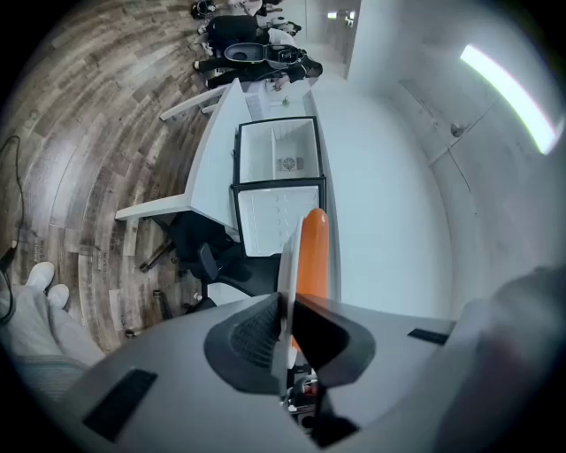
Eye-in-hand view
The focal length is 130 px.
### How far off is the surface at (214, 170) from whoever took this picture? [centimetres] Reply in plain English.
Approximately 50.9 centimetres.

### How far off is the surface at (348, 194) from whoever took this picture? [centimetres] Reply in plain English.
Its depth is about 107.0 centimetres.

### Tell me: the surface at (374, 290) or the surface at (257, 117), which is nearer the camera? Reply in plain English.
The surface at (374, 290) is in front.

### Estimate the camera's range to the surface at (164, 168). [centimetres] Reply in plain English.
The depth is 87.7 centimetres.

